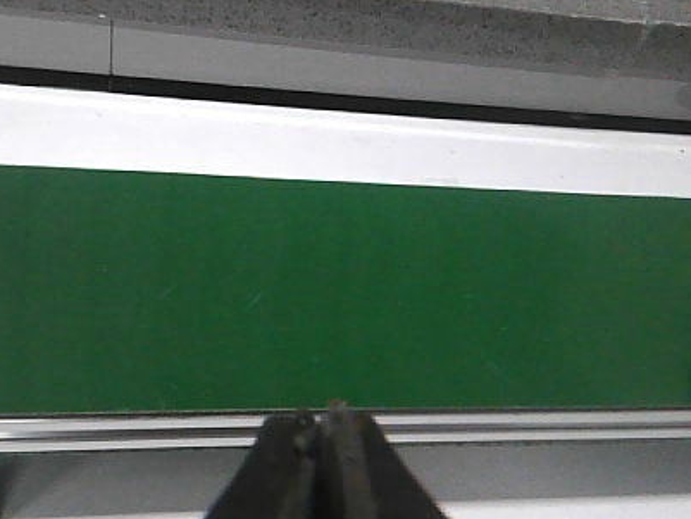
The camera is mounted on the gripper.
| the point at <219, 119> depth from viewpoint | 58.7 centimetres |
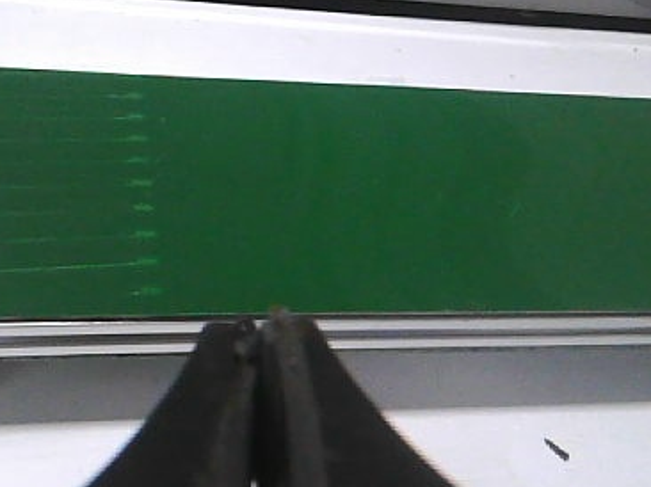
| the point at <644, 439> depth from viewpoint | 43.6 centimetres |
